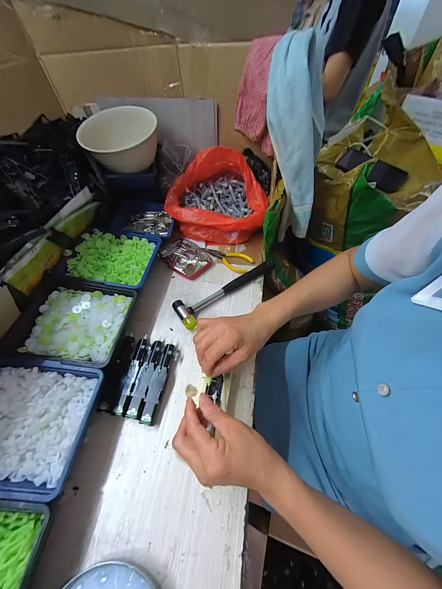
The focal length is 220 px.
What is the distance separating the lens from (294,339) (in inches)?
20.62

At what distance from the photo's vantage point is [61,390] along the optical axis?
0.315m

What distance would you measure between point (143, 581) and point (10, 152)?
2.240 ft

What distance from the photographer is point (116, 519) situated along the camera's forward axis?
27.0 cm

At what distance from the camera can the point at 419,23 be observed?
125.8cm

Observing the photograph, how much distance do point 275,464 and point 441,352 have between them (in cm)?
18.3

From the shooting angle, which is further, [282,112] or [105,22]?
[105,22]

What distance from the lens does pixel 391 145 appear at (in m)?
0.595

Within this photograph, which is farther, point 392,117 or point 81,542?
point 392,117

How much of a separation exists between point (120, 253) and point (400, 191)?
67.9cm

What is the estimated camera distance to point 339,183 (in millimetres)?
506

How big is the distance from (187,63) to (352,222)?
0.544 metres

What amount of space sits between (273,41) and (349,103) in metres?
0.763

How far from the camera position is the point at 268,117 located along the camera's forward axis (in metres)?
0.409

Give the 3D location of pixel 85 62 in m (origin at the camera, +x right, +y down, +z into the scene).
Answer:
(-0.313, -0.536, 0.507)

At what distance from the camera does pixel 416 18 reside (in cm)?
124.6

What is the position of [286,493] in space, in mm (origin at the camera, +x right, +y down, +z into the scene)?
(64, 193, 213)

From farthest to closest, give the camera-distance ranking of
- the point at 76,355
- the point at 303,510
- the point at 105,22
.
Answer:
1. the point at 105,22
2. the point at 76,355
3. the point at 303,510

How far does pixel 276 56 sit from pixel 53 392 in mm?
642

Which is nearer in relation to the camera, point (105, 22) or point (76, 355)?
point (76, 355)

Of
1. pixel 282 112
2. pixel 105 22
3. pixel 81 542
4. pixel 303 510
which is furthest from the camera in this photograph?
pixel 105 22

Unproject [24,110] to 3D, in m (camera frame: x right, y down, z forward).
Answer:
(-0.477, -0.448, 0.533)

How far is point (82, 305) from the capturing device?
38.8 centimetres
